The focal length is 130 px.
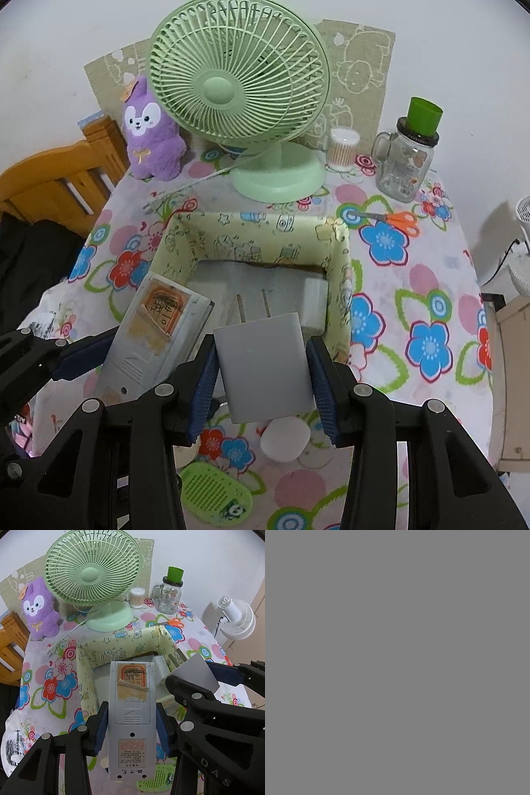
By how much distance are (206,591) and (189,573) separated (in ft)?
0.651

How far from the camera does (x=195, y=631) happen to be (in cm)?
41.3

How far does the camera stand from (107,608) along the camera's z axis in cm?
38.7

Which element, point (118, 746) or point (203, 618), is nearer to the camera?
point (118, 746)

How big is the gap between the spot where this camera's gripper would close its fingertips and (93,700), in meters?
0.118

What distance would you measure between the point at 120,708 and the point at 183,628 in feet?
1.314

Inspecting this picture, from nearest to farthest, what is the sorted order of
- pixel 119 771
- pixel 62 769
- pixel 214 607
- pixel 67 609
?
1. pixel 119 771
2. pixel 62 769
3. pixel 67 609
4. pixel 214 607

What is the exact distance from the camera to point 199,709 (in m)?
0.065

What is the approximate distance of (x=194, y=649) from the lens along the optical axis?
367 millimetres

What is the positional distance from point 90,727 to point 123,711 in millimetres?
36

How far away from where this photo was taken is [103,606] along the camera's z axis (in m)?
0.374

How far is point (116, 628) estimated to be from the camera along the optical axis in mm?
395

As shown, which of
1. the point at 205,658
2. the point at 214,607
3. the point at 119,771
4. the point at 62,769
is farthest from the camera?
the point at 214,607

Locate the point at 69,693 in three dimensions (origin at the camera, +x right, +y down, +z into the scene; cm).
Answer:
(-16.1, 7.6, 28.1)

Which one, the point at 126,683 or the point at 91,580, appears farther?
the point at 91,580

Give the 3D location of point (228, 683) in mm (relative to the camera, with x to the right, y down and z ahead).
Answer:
(96, 19, 97)

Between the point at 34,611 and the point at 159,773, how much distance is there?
0.562 meters

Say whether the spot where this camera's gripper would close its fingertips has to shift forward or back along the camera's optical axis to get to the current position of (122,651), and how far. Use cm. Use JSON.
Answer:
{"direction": "forward", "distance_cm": 15.8}

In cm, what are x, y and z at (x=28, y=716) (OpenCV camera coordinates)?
(-29.2, 14.5, 23.5)

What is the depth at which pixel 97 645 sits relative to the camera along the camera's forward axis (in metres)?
0.248

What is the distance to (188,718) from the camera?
2.57 inches

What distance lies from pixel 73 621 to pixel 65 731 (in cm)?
38.1

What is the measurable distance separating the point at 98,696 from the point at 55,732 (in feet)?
0.504

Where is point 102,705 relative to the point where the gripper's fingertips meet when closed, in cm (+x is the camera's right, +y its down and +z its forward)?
(-2.5, -0.7, -2.2)

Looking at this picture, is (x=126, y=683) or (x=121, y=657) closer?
(x=126, y=683)

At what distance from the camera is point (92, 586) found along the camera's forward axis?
0.715 ft

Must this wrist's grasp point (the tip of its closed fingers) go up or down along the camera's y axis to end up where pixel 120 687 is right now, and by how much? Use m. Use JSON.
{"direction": "up", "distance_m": 0.023}
